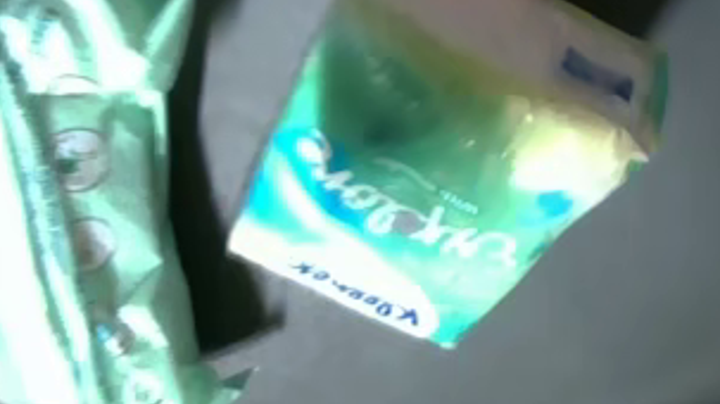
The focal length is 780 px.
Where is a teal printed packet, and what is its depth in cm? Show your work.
Location: (469, 124)
Edges: (301, 75), (575, 218)
Apparent size = √((575 − 301)² + (218 − 75)²) = 309 px
Actual size ≈ 4.4 cm
Depth = focal length × actual size ÷ apparent size = 780 × 4.4 ÷ 309 = 11.1 cm
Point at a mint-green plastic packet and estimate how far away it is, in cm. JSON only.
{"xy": [8, 32], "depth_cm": 12.7}
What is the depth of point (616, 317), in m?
0.179
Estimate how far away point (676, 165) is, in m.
0.163
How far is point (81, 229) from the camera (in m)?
0.149
